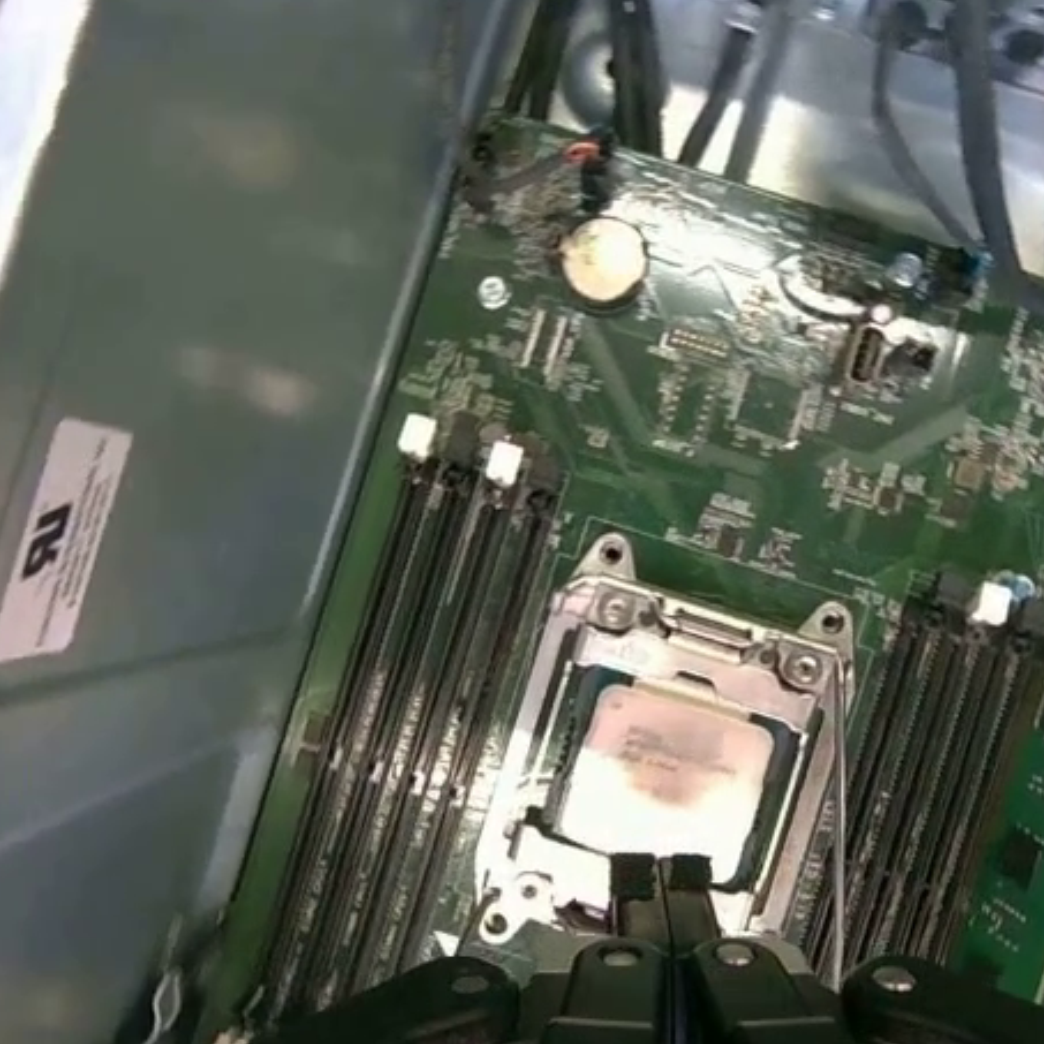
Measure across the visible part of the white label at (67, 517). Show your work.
Real size ~ 3.0 cm
Opposite edges: (24, 658), (97, 425)
Apparent size = sqrt((97 - 24)**2 + (658 - 425)**2) = 244 px
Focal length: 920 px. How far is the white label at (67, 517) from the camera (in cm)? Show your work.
Distance from the camera = focal length * real size / apparent size = 920 * 3.0 / 244 = 11.3 cm
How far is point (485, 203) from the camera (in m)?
0.222
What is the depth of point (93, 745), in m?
0.136
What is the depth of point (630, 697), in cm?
21.3
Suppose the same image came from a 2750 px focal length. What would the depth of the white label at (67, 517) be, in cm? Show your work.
Distance from the camera = focal length * real size / apparent size = 2750 * 3.0 / 244 = 33.8 cm
